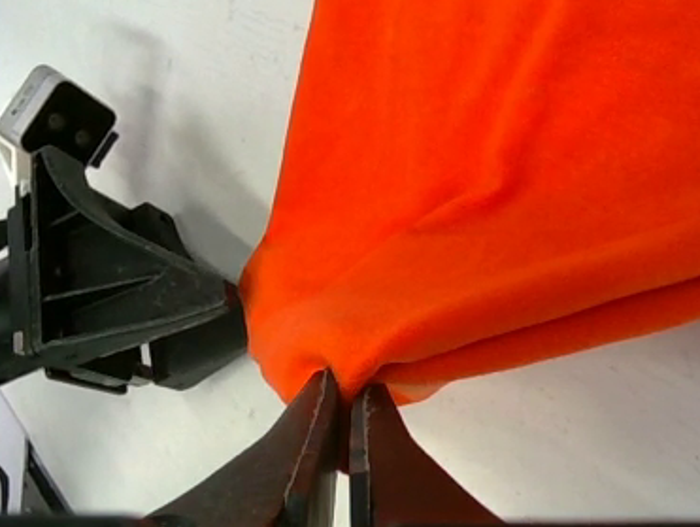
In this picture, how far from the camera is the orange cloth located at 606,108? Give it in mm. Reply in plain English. The range from the camera to the orange cloth located at 606,108 is 200 millimetres.
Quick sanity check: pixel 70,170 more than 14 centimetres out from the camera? yes
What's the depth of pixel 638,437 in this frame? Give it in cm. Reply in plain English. Measured from the camera, pixel 638,437 is 20.9 centimetres away.
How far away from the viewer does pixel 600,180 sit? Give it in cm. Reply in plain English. The distance from the camera to pixel 600,180 is 20.1 centimetres.
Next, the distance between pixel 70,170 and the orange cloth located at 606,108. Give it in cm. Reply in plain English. The direct distance between pixel 70,170 and the orange cloth located at 606,108 works out to 24.0 centimetres.
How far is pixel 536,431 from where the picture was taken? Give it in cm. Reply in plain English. The range from the camera to pixel 536,431 is 23.6 centimetres.
